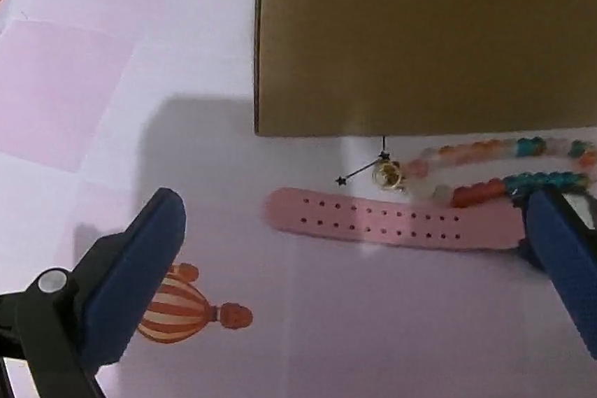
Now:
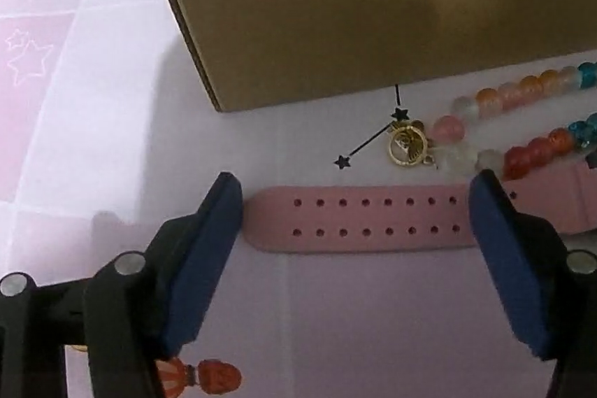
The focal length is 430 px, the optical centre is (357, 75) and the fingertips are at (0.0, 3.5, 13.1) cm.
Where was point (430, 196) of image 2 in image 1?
[398, 211]
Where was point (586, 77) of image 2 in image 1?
[522, 148]
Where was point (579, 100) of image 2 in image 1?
[515, 162]
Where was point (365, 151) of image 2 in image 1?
[357, 176]
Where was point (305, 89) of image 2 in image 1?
[324, 129]
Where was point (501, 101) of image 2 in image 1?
[457, 155]
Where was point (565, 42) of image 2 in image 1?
[518, 122]
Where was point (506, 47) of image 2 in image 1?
[473, 120]
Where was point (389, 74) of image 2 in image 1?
[383, 128]
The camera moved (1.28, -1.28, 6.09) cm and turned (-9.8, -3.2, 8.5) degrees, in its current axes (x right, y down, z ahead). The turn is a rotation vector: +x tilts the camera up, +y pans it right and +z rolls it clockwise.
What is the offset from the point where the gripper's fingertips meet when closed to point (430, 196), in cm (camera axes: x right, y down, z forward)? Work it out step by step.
Match in image 1: (398, 211)
Lens distortion: small
Corrected for the turn = (398, 211) rotated by (9.8, 3.2, -8.5) degrees = (434, 126)
Shift in y = 126 - 196 = -70 px
Pixels from centre = 126 - 75 = 51 px
Depth = (focal length * move down - pixels from centre * move ahead) / shift = (430 * (-1.28) - 51 * 6.09) / (-70) = (-550.4 - 310.59) / (-70) = -860.99 / (-70) = 12.3 cm
Right of the camera ~ 2.2 cm
Down from the camera ~ 3.6 cm
Offset = (right, down, depth) - fingertips = (2.2, 3.6, 12.3) - (0.0, 3.5, 13.1) = (2.2, 0.1, -0.8) cm
Between the fingers? maybe
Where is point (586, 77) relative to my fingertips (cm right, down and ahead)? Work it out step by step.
Match in image 1: (522, 148)
Lens distortion: too large to triangulate
Depth ~ 14.6 cm
Right of the camera ~ 8.7 cm
Down from the camera ~ 0.1 cm
Offset = (right, down, depth) - fingertips = (8.7, 0.1, 14.6) - (0.0, 3.5, 13.1) = (8.7, -3.4, 1.5) cm
Between the fingers? no
